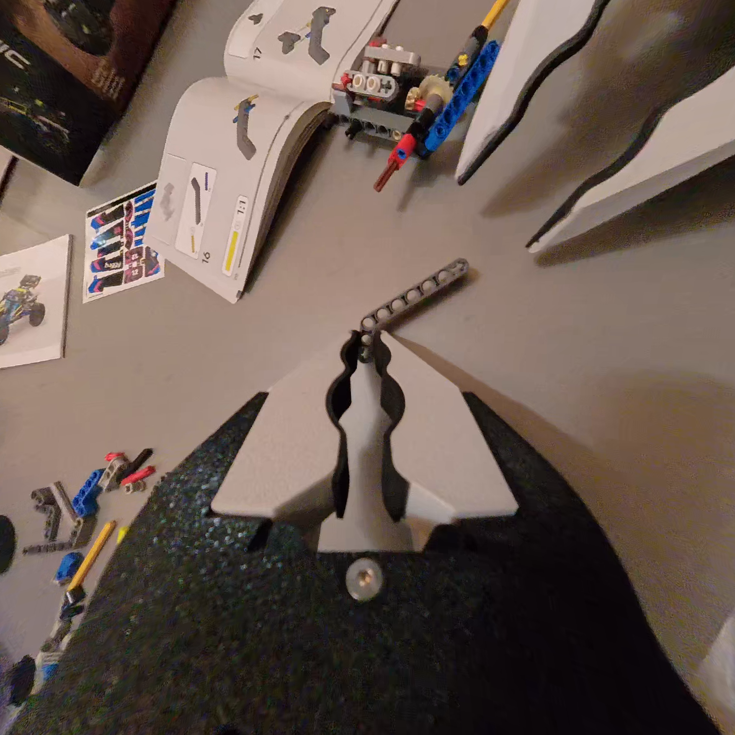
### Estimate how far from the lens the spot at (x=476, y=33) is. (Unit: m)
0.137

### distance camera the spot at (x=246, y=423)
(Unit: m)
0.085

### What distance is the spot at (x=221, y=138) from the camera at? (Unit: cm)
18.4

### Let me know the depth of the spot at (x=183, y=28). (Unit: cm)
24.0

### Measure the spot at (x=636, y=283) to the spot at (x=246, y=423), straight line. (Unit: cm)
15.7

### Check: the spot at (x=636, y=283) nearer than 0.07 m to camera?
No

